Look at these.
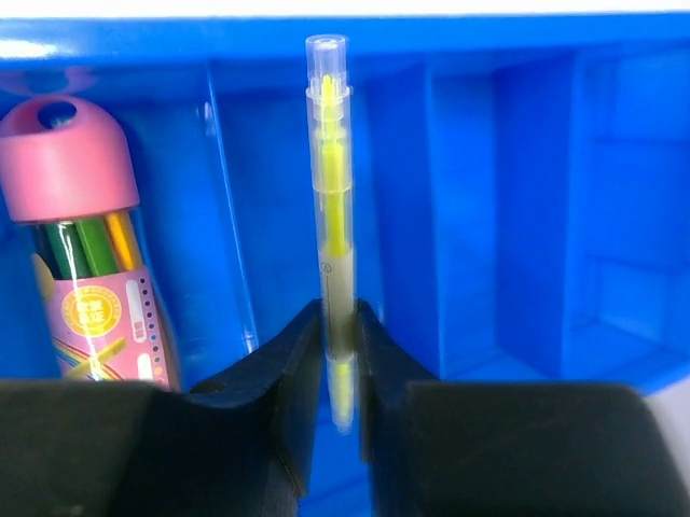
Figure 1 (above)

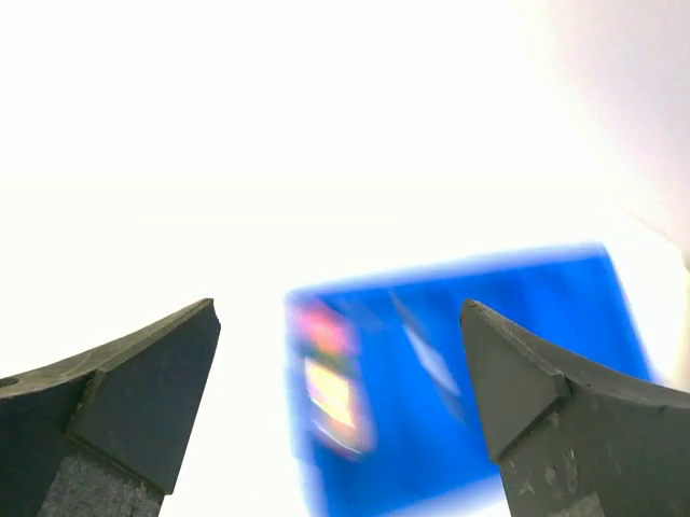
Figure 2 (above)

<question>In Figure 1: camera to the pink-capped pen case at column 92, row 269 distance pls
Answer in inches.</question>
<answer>5.9 inches.</answer>
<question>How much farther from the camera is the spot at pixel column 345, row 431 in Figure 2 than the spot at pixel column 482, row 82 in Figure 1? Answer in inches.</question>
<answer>5.1 inches.</answer>
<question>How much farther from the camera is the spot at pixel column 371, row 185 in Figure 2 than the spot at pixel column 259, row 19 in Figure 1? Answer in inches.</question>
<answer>14.3 inches.</answer>
